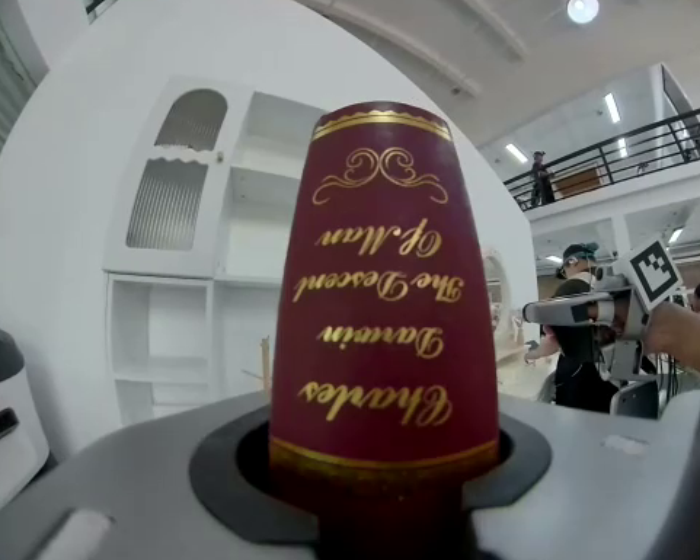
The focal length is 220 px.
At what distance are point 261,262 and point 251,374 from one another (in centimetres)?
40.0

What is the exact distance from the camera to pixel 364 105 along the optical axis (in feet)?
0.275

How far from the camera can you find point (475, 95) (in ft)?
10.309

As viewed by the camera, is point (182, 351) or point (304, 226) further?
point (182, 351)

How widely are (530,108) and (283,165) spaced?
500.4 centimetres

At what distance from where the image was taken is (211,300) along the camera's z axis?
19.64 inches

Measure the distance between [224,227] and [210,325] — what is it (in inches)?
11.59

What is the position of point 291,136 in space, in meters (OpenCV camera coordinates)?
(-0.245, -0.588, 0.799)

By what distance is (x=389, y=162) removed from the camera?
7.3 cm

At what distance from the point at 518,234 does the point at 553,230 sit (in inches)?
86.85

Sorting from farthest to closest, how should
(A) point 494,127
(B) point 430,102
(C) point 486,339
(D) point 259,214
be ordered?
(A) point 494,127 → (B) point 430,102 → (D) point 259,214 → (C) point 486,339

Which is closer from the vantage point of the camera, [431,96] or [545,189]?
[545,189]

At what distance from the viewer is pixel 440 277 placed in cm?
6.3

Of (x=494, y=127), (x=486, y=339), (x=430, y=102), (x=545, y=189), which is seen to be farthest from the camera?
(x=494, y=127)

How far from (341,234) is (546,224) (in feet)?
14.631

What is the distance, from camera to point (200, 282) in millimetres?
493

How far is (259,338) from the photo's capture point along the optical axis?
2.452ft

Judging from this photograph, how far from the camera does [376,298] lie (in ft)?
0.200

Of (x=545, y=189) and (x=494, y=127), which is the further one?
(x=494, y=127)

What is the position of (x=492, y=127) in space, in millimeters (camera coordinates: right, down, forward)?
(2845, -3156, 3413)

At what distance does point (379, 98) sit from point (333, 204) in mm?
1473

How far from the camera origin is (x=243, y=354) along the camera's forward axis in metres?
0.717

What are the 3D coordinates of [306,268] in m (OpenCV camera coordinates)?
(-0.014, -0.004, 0.072)
